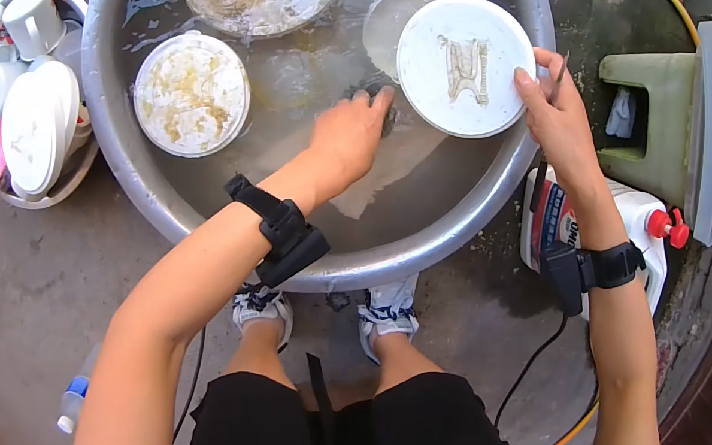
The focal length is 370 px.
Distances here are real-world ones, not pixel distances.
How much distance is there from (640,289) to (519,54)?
9.66 inches

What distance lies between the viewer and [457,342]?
0.693m

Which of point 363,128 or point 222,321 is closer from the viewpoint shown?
point 363,128

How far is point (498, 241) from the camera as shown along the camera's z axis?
2.040 feet

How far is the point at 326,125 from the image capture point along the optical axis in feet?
1.177

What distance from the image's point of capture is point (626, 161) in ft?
1.619

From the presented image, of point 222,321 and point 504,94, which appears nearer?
point 504,94

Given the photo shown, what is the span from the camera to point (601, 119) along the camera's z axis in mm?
561

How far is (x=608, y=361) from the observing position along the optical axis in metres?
0.274

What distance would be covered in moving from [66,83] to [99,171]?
0.222m

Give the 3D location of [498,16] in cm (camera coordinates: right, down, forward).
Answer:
(13.8, -18.8, 28.7)

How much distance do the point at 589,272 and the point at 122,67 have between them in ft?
1.778

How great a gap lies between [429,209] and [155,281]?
0.373 m

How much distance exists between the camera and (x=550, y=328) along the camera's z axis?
704 millimetres

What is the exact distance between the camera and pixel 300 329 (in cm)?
63.4

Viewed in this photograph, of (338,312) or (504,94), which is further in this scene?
(338,312)

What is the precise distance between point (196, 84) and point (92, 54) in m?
0.135

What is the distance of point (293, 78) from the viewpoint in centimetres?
38.5

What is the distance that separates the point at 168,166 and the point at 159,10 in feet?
0.630

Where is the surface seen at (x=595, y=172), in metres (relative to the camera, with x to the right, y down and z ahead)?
(0.205, -0.038, 0.263)

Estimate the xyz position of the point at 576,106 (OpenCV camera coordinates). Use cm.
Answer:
(19.6, -9.6, 27.0)
